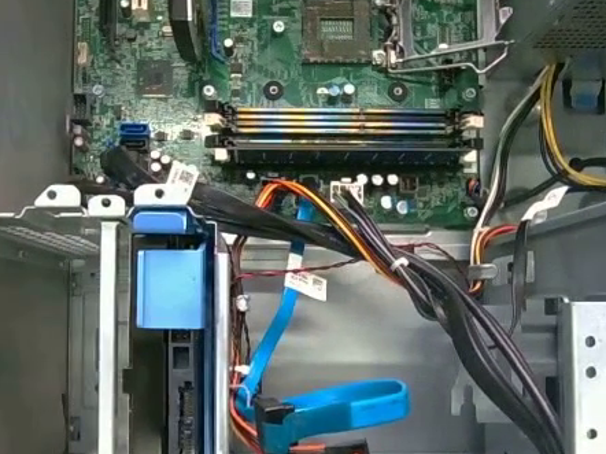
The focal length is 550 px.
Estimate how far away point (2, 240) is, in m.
0.23
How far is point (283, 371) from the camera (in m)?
0.34
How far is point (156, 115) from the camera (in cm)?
32.3
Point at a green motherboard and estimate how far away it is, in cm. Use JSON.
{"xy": [289, 29], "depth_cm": 32.7}
